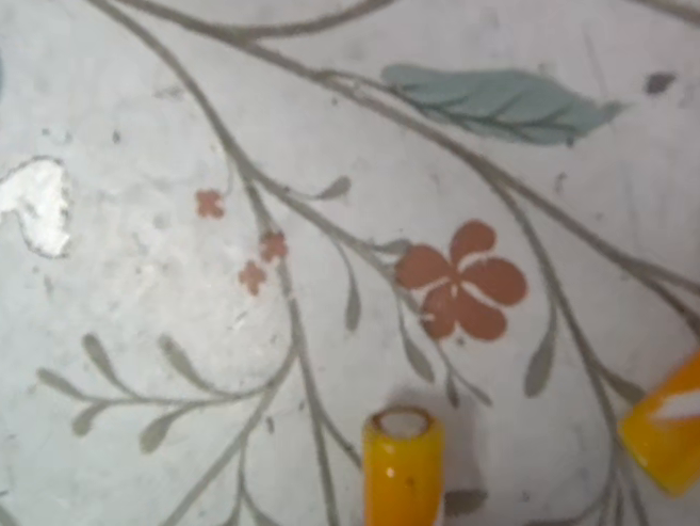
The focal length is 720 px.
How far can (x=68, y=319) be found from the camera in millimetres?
102

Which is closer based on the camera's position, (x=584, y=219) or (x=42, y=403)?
(x=584, y=219)

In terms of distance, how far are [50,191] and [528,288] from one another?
0.211ft

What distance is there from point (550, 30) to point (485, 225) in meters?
0.023

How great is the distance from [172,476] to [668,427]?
0.217 ft

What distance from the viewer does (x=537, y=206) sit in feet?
0.284

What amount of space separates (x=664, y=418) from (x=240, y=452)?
5.5 centimetres

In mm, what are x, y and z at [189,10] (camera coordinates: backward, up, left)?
(-90, 30, 20)

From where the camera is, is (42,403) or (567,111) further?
(42,403)

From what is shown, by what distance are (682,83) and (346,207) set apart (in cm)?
4.3

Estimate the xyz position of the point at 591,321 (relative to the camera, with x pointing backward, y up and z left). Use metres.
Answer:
(-0.088, -0.007, -0.031)

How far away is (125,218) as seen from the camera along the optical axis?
0.097m

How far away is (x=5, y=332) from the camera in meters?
0.105

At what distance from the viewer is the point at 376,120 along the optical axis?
88 mm

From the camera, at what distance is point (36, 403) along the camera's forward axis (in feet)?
0.348

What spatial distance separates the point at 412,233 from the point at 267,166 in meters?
0.020

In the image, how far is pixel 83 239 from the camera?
9.9 cm

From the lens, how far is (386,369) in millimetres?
95

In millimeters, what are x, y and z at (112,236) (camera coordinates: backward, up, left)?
(-98, 4, 31)

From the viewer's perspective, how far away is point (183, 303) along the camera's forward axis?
98mm
